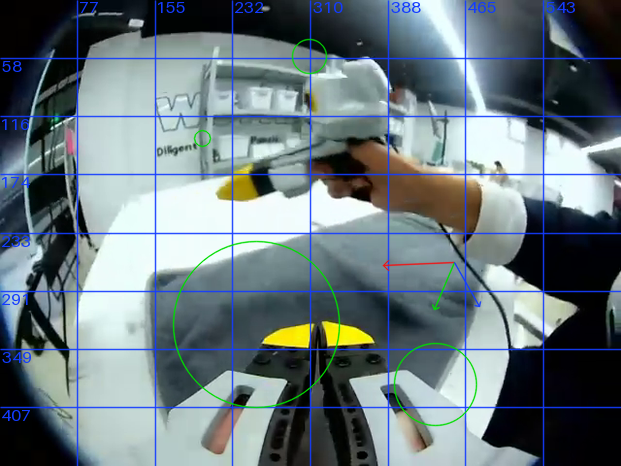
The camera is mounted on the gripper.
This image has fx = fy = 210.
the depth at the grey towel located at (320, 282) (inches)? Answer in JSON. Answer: {"result_in": 11.0}
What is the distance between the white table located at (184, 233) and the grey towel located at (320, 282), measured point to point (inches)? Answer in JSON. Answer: {"result_in": 12.6}
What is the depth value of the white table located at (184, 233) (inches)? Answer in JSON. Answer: {"result_in": 15.4}
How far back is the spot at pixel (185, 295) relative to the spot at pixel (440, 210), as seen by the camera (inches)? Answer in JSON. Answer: {"result_in": 1.3}
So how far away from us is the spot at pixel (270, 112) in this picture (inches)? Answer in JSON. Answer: {"result_in": 75.7}
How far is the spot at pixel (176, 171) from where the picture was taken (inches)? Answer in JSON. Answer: {"result_in": 79.2}
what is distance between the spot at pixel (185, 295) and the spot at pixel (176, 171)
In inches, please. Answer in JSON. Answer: {"result_in": 97.2}
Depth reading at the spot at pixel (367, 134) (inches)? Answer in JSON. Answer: {"result_in": 6.6}
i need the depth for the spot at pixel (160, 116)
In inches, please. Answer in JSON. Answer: {"result_in": 62.4}
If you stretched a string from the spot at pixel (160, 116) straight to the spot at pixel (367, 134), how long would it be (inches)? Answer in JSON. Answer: {"result_in": 103.1}
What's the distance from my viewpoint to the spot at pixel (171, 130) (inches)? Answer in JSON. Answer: {"result_in": 69.6}
